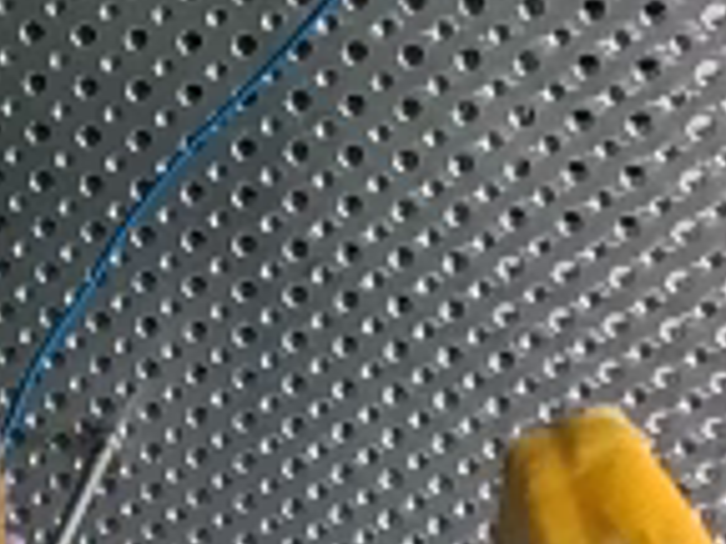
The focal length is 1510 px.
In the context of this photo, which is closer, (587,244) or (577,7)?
(577,7)

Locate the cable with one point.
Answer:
(294, 37)

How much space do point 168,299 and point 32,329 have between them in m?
0.060

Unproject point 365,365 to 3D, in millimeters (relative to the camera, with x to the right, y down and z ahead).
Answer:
(1, 36, 595)

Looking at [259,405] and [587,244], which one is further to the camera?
[259,405]

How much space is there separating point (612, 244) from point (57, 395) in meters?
0.233

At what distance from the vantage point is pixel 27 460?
0.637 meters

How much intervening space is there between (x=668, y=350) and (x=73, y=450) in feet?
0.804

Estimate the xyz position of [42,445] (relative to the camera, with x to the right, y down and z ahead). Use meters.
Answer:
(-0.135, 0.073, 0.632)

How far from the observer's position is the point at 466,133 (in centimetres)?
54.5

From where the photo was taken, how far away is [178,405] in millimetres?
615

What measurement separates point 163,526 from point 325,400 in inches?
3.87

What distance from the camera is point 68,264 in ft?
1.939

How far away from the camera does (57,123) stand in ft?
1.847

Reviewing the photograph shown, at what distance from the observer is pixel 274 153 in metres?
0.558

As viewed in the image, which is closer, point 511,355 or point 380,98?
point 380,98

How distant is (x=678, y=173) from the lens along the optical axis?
1.781 feet

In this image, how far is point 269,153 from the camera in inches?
21.99

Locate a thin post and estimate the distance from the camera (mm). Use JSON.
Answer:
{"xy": [93, 486], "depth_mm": 602}
